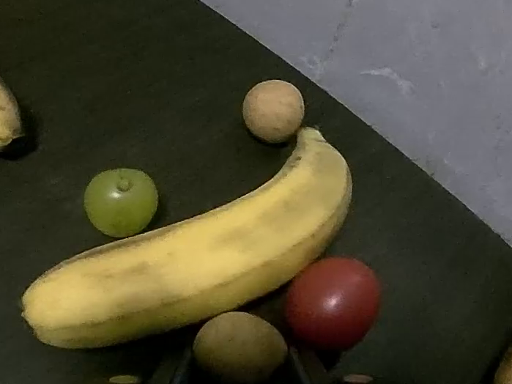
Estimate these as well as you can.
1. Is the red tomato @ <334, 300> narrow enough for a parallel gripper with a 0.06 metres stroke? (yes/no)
yes
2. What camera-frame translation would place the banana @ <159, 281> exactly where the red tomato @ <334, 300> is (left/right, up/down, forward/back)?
0.05 metres to the right, 0.01 metres down and 0.01 metres forward
